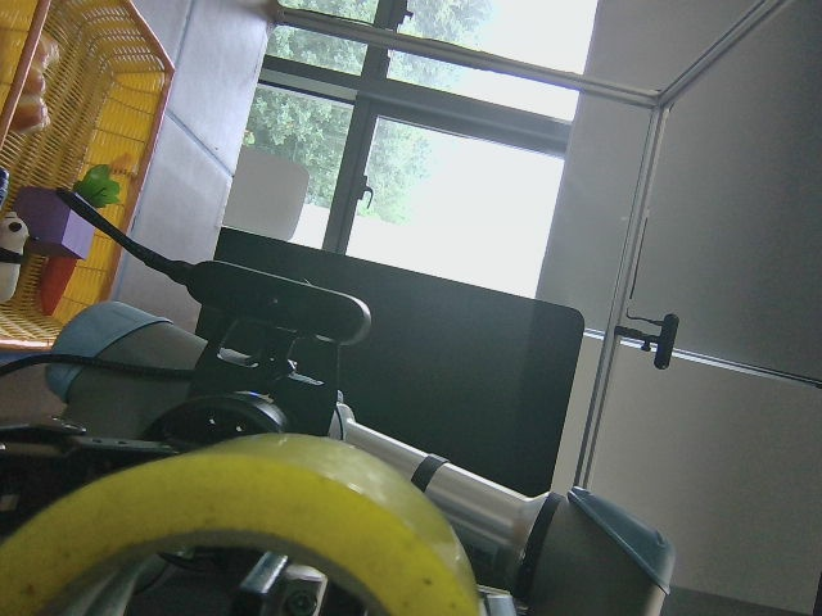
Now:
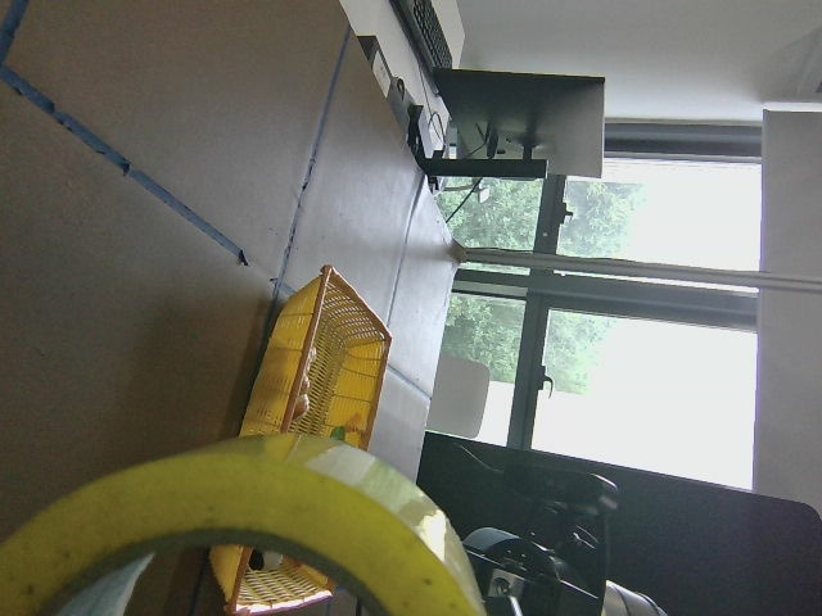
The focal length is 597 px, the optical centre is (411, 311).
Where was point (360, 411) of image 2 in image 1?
[130, 151]
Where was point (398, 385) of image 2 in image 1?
[190, 147]
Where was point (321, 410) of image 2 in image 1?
[77, 141]
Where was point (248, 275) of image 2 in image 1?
out of view
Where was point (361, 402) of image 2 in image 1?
[132, 141]
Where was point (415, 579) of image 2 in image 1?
moved
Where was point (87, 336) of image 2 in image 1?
out of view
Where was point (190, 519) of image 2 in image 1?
on the gripper
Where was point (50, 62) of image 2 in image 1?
out of view
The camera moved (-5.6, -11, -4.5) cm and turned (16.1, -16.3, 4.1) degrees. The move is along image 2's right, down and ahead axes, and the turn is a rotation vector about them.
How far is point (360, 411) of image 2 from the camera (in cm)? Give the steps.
In image 1: (130, 151)
Lens distortion: small
With the camera's turn undone = (130, 151) rotated by (-16.1, 16.3, -4.1) degrees = (319, 342)
Disparity in y = 342 − 411 = -69 px
Pixels from centre = 342 − 311 = 31 px
Depth = (focal length × move down − pixels from centre × move ahead) / disparity = (597 × (-11) − 31 × (-4.5)) / (-69) = (-6567 − (-139.5)) / (-69) = -6427.5 / (-69) = 93.2 cm
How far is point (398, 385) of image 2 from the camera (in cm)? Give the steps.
In image 1: (190, 147)
Lens distortion: small
With the camera's turn undone = (190, 147) rotated by (-16.1, 16.3, -4.1) degrees = (370, 333)
Disparity in y = 333 − 385 = -52 px
Pixels from centre = 333 − 311 = 22 px
Depth = (focal length × move down − pixels from centre × move ahead) / disparity = (597 × (-11) − 22 × (-4.5)) / (-52) = (-6567 − (-99)) / (-52) = -6468 / (-52) = 124.4 cm
